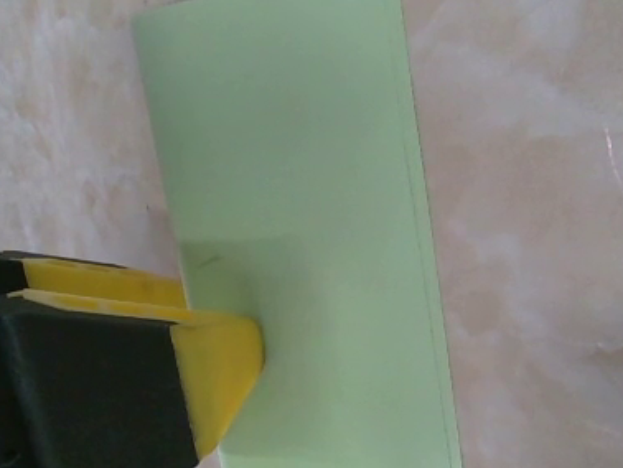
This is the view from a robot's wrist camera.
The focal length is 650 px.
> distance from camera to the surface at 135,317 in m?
~0.158 meters
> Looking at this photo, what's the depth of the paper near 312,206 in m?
~0.171 meters
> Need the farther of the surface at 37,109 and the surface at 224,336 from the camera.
the surface at 37,109
